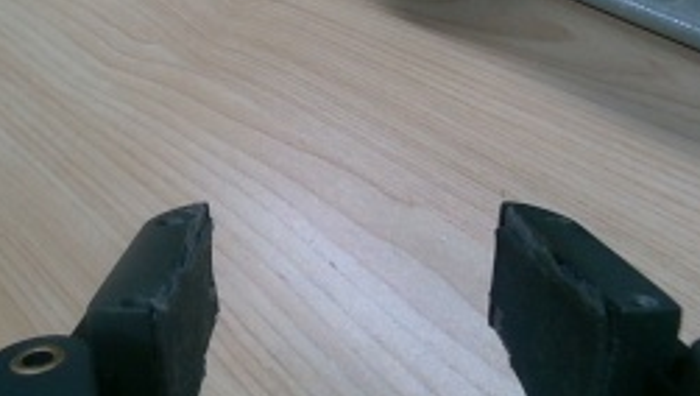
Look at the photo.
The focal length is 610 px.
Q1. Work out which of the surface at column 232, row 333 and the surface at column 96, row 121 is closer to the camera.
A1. The surface at column 232, row 333, by the look of it.

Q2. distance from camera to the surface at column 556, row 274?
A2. 83 mm, roughly.

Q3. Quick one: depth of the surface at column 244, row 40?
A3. The camera is 273 mm from the surface at column 244, row 40.

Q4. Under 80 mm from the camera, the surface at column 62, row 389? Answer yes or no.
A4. yes

